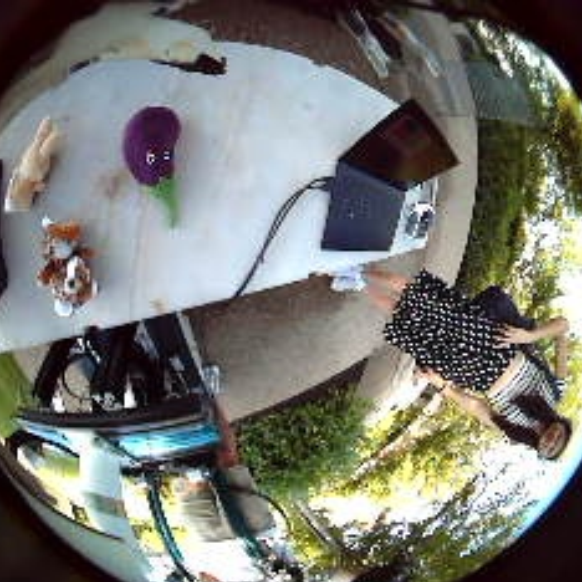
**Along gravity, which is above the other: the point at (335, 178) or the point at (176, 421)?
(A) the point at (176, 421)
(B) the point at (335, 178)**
A

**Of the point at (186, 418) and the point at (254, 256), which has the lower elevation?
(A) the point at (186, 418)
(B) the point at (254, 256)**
B

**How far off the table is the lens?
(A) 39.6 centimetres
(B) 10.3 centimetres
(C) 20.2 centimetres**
A

